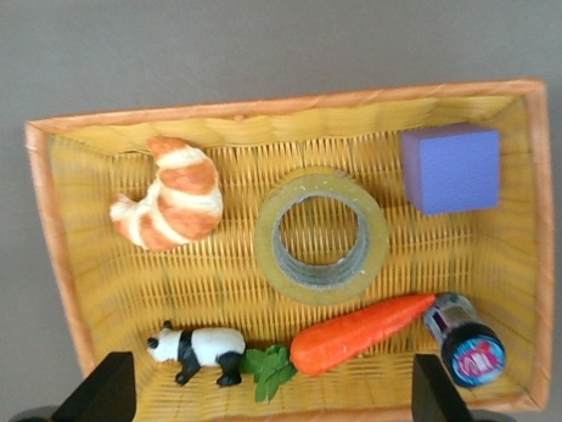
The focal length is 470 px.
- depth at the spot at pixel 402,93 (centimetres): 34.8
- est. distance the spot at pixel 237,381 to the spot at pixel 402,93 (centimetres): 29.3
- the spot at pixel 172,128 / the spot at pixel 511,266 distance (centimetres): 31.2
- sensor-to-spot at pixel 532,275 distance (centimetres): 38.3
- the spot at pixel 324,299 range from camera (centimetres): 40.0
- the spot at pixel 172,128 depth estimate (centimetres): 37.8
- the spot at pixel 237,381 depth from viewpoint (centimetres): 44.0
